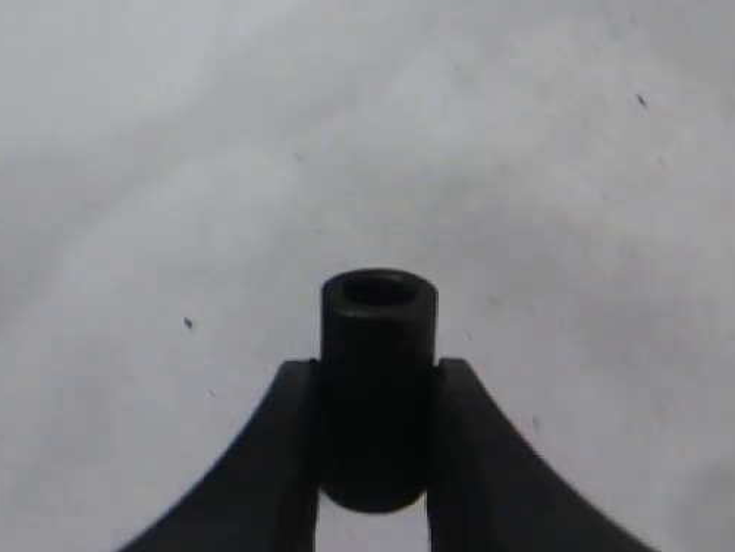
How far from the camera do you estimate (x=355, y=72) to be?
0.945 feet

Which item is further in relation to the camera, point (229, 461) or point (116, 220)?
point (116, 220)

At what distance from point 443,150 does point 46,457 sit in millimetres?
183

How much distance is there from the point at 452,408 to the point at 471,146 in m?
0.176

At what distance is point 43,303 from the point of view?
29.9 centimetres

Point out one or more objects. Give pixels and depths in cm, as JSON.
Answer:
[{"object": "black cylindrical sleeve", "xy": [377, 336], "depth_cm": 10.2}]

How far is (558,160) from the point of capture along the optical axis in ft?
0.807

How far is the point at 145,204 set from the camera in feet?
0.984

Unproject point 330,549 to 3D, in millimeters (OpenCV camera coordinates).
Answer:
(-11, 81, 225)

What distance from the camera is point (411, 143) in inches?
10.55

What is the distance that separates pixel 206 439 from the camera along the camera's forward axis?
0.253m

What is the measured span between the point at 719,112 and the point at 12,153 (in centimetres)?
30.1

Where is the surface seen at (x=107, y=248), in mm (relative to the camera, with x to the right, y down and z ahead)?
(-107, -11, 297)

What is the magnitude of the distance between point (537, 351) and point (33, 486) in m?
0.186

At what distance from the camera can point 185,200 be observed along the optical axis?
29.3 centimetres

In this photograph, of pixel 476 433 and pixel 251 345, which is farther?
pixel 251 345

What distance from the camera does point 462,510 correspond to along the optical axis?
0.267 ft

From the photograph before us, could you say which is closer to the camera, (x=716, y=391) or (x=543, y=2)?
(x=716, y=391)
